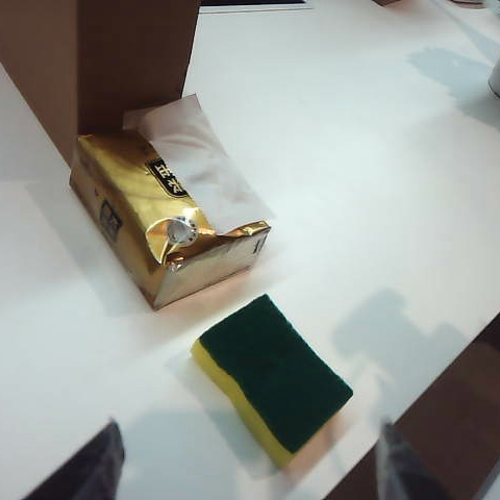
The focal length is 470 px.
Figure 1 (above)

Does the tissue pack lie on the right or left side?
Left
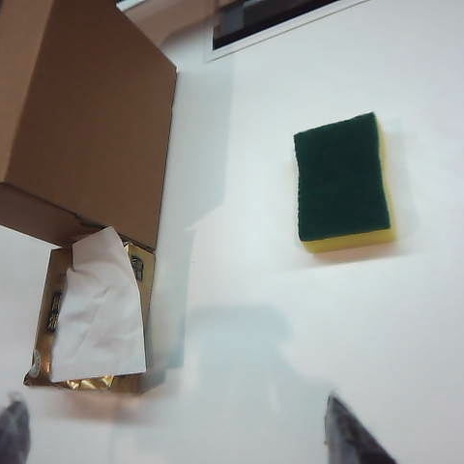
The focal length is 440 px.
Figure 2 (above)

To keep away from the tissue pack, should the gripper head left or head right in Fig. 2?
Right
